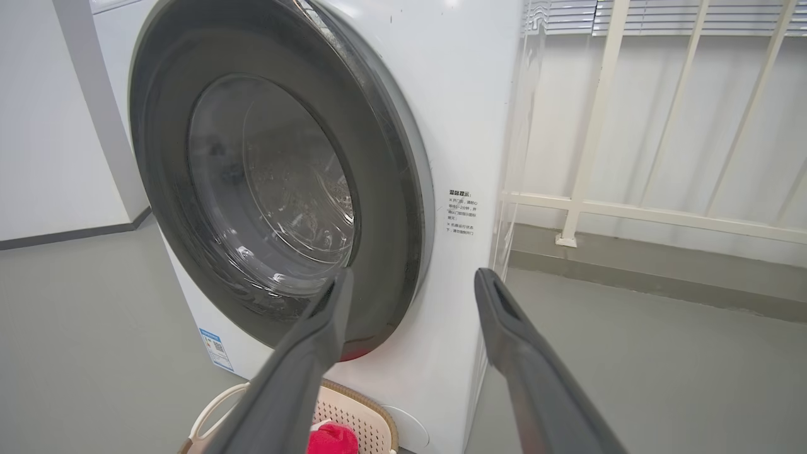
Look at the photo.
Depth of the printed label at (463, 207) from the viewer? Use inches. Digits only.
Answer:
12.3
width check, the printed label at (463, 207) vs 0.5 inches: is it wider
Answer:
yep
